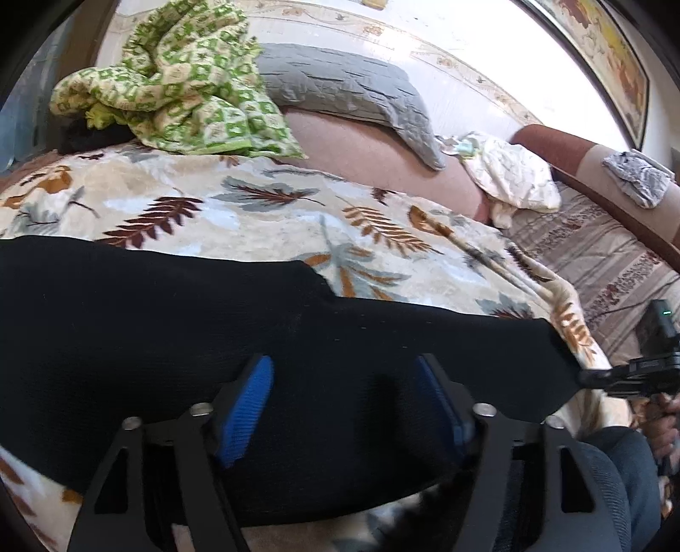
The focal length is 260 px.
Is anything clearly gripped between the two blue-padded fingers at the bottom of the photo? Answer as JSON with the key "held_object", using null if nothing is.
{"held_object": null}
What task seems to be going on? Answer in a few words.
Spreading or folding black fabric
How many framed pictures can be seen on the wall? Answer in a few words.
One framed picture
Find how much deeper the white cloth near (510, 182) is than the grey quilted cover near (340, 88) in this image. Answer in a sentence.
The range offset of the white cloth near (510, 182) beyond the grey quilted cover near (340, 88) is 15 cm.
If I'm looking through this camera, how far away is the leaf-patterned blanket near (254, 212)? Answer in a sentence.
Along the camera's viewing axis, the leaf-patterned blanket near (254, 212) is 29 cm out.
